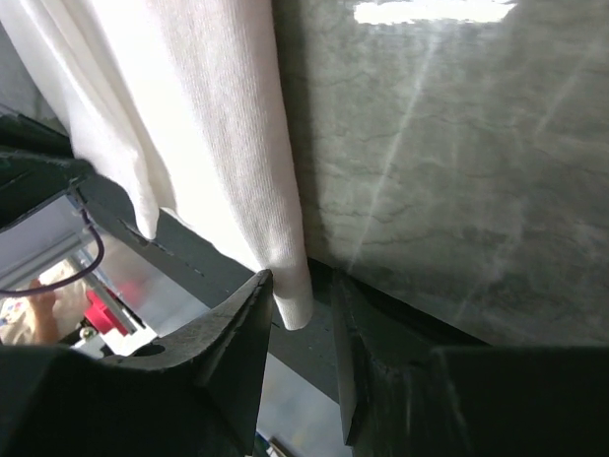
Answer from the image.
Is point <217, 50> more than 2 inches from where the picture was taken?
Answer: yes
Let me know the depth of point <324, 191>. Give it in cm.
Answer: 12.2 centimetres
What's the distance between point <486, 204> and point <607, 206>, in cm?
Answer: 2.2 centimetres
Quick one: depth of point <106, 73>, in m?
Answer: 0.163 metres
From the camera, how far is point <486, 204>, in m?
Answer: 0.083 metres
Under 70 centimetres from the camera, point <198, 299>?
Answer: yes
